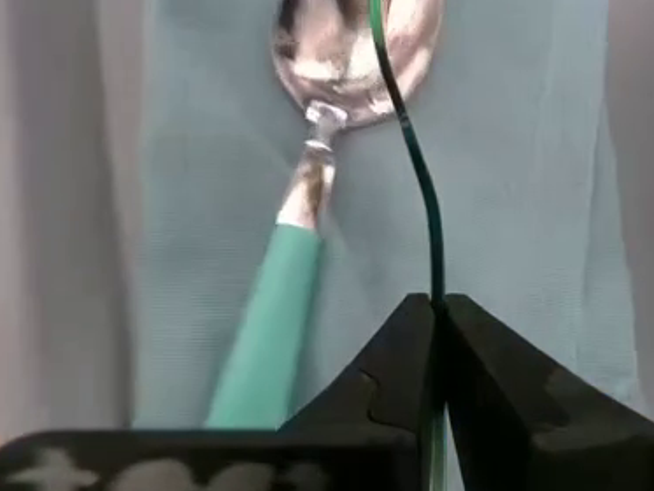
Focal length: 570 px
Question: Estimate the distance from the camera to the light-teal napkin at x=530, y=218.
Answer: Approximately 0.140 m

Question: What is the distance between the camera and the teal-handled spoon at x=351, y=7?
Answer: Approximately 0.138 m

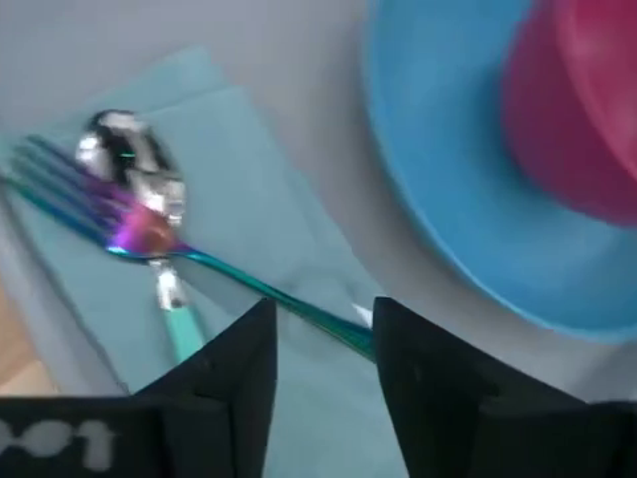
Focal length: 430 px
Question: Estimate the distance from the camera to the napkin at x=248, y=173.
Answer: Approximately 0.202 m

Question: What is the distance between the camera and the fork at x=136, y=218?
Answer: Approximately 0.174 m

